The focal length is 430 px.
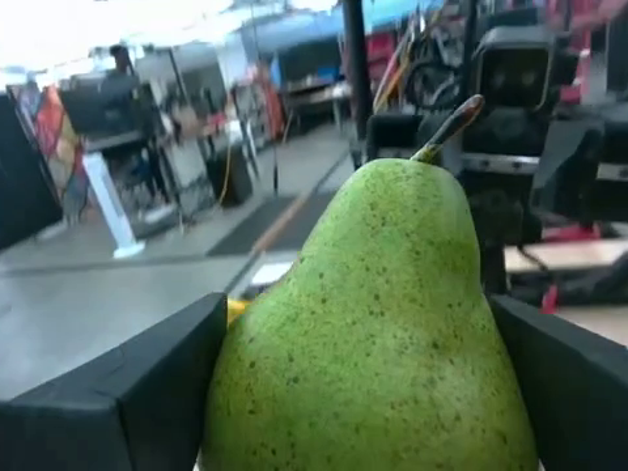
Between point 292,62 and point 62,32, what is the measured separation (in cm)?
246.5

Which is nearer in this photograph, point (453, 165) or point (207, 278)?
point (453, 165)

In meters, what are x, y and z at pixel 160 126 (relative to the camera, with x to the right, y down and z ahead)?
(-1.442, -1.024, 3.993)

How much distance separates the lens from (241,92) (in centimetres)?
497.0

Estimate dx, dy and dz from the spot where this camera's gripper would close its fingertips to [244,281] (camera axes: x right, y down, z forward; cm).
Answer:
(-46.7, 28.2, 265.5)

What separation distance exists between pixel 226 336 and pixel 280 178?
4.808 meters

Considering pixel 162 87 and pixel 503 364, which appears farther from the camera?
pixel 162 87

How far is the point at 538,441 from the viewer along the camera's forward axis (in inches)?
3.29

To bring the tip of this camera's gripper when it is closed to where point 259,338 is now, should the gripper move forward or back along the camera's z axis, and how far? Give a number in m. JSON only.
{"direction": "back", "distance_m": 0.028}

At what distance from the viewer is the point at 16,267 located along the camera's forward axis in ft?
13.560

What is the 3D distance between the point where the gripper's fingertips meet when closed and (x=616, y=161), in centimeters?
22.8

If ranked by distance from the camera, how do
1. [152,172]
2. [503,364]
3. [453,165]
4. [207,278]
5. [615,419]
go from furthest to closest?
[152,172]
[207,278]
[453,165]
[503,364]
[615,419]

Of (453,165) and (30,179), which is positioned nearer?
(453,165)

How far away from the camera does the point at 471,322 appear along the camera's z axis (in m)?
0.086

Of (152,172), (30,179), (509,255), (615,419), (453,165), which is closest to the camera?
(615,419)

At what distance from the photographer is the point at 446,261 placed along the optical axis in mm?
90

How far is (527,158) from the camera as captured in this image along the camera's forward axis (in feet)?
0.887

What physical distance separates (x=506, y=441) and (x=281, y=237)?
10.659 ft

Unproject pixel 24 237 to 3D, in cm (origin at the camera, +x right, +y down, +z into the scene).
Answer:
(-315.9, 2.1, 463.0)

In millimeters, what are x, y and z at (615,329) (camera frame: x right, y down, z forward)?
(336, 104, 461)

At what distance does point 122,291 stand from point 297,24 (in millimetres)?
3713

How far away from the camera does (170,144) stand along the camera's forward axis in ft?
13.642

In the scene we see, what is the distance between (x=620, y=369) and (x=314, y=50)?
222.96 inches

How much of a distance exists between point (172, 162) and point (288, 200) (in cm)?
121.5

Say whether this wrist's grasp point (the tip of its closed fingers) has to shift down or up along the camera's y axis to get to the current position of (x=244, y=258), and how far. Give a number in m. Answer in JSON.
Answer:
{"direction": "down", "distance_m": 0.147}

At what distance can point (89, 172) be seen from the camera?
140.69 inches

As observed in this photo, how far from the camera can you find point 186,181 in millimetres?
4329
